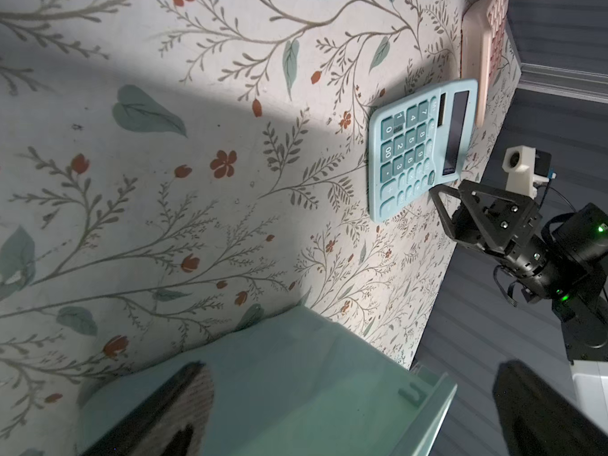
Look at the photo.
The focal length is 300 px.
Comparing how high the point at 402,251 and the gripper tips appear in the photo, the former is higher.
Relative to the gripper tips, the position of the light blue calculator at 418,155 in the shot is higher.
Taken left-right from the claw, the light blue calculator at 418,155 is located 7.5 centimeters to the right.
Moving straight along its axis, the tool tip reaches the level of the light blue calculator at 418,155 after 25.0 centimeters.
